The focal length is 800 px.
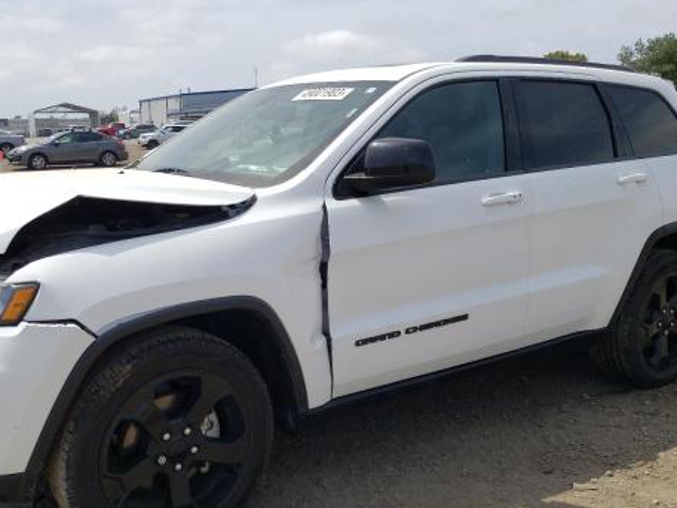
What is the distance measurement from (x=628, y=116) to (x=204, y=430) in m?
2.99

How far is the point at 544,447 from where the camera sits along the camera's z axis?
155 inches

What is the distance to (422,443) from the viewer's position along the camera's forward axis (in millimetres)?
3954

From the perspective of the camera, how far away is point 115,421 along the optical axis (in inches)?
107

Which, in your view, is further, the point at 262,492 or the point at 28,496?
the point at 262,492

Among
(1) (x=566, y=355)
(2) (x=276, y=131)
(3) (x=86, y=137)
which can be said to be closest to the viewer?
(2) (x=276, y=131)

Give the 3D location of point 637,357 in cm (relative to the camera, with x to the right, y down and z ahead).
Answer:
(166, 57, 451)

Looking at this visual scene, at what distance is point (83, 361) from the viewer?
8.49ft

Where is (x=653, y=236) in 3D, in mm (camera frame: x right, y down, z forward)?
(1721, -93, 4446)

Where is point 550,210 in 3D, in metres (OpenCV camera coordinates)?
(1.02, -0.21, 3.91)

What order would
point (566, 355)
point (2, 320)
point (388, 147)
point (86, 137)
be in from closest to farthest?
point (2, 320), point (388, 147), point (566, 355), point (86, 137)

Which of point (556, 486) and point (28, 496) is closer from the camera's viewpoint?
point (28, 496)

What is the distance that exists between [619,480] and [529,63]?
2080mm

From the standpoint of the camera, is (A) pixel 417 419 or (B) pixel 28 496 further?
(A) pixel 417 419

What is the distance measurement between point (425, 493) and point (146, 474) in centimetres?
126

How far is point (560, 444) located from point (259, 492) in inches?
60.4

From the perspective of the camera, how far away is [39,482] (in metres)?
2.82

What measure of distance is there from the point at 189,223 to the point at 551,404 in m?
2.52

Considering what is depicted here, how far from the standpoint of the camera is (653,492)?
3.50m

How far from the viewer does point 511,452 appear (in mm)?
3876

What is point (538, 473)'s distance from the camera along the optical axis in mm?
3666

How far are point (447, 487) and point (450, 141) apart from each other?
5.08 ft

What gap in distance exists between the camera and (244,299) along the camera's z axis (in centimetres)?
293
